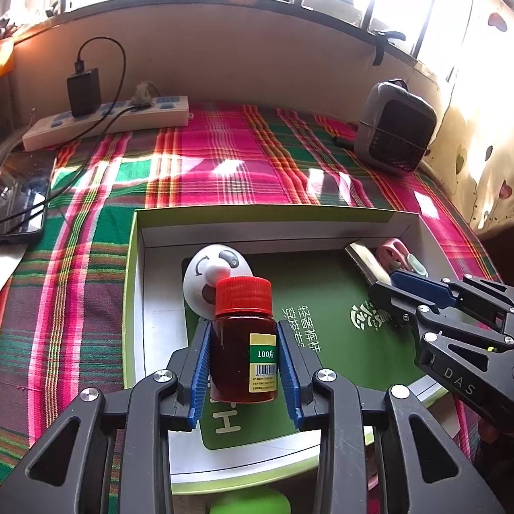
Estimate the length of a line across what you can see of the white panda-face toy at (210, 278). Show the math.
True size ≈ 4.2 cm
Edge pixels: (187, 304), (236, 250)
Size in the image = √((236 − 187)² + (304 − 250)²) = 73 px
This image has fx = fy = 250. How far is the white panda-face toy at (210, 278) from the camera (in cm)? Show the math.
Depth = focal length × true size ÷ size in the image = 250 × 4.2 ÷ 73 = 14.4 cm
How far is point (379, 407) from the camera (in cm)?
6.1
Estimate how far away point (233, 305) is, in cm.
10.7
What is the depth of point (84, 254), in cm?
15.0
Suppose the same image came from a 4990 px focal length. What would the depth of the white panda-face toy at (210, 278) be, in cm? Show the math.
Depth = focal length × true size ÷ size in the image = 4990 × 4.2 ÷ 73 = 287.1 cm
